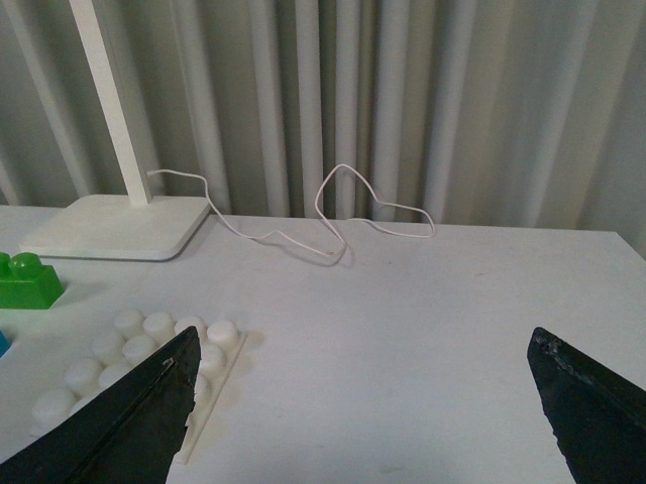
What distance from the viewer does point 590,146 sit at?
0.55 metres

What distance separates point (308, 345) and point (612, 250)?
41.4 centimetres

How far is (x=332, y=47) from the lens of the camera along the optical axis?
1.695ft

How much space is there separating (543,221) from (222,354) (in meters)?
0.50

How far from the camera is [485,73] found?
513 mm

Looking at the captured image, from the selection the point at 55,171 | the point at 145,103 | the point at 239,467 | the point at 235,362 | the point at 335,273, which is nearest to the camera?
the point at 239,467

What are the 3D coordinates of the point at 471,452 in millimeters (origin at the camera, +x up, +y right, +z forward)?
(-146, 105, 282)

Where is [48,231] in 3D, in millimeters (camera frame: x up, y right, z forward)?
(21, -371, 538)

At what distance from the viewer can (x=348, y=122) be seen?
536 millimetres

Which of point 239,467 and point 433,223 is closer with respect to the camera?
point 239,467

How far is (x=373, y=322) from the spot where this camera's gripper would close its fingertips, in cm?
30.8

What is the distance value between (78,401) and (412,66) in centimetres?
50.7

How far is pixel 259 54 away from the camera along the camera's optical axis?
518 mm

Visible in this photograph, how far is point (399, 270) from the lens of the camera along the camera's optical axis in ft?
1.56

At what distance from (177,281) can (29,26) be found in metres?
0.42

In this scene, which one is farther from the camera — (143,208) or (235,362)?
(143,208)

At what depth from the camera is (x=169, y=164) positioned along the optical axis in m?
0.64

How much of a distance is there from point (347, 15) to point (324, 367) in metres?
0.40

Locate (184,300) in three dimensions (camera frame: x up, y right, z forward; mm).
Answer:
(-59, -150, 433)

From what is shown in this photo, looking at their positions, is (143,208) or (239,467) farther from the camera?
(143,208)

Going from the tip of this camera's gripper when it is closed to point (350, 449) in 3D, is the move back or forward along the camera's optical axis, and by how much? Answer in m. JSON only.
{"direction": "forward", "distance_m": 0.187}

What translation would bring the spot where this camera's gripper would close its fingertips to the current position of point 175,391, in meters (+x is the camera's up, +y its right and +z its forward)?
(-0.008, -0.039, -0.015)

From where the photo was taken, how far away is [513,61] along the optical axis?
0.51m

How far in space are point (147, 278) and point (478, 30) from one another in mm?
495

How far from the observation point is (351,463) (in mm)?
278

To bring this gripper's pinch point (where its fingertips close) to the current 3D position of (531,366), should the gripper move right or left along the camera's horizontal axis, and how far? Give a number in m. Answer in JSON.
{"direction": "right", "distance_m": 0.044}

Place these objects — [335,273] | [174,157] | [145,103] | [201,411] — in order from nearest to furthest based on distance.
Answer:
[201,411]
[335,273]
[145,103]
[174,157]
